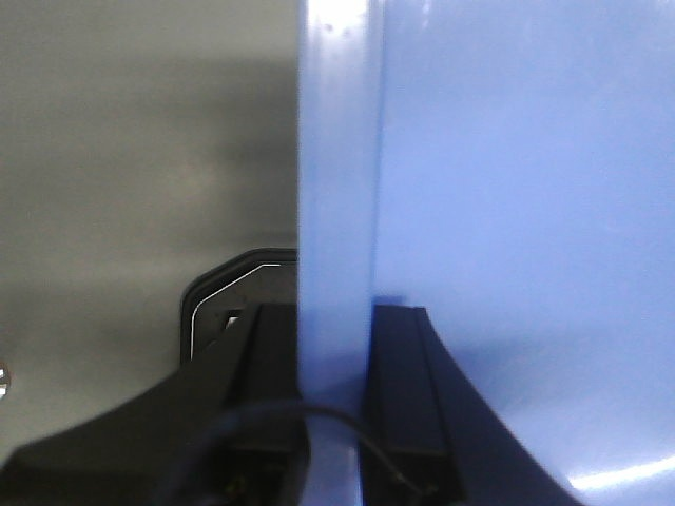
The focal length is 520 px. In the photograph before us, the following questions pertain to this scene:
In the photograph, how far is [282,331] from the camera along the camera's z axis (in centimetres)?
9.7

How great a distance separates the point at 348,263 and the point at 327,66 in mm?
30

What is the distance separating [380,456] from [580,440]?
11.3 centimetres

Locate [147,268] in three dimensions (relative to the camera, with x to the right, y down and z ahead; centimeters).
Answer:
(-31.9, 7.1, 93.8)

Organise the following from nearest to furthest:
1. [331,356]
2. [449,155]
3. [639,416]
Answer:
[331,356], [449,155], [639,416]

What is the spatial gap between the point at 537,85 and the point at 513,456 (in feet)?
0.312

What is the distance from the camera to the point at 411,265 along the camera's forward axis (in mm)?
133

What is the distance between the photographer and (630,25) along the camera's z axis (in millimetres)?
134

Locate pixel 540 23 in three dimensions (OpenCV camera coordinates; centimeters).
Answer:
(5.4, -5.1, 13.1)

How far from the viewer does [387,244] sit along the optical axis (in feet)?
0.440

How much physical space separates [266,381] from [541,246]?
8.7cm

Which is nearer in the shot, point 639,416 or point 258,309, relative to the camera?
point 258,309

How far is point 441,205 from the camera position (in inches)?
5.22

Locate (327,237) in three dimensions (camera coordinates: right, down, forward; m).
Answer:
(0.000, 0.001, 0.082)

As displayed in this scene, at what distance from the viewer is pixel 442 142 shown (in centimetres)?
12.8

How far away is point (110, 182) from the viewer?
0.934 meters

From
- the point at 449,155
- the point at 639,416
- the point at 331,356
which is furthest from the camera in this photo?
the point at 639,416

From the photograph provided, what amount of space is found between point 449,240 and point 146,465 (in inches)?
3.72

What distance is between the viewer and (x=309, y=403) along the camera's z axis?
0.281ft

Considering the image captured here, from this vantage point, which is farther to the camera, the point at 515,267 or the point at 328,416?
the point at 515,267

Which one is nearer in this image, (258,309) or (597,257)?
(258,309)

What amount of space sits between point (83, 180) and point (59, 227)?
0.092 metres

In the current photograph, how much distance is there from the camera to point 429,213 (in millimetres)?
133
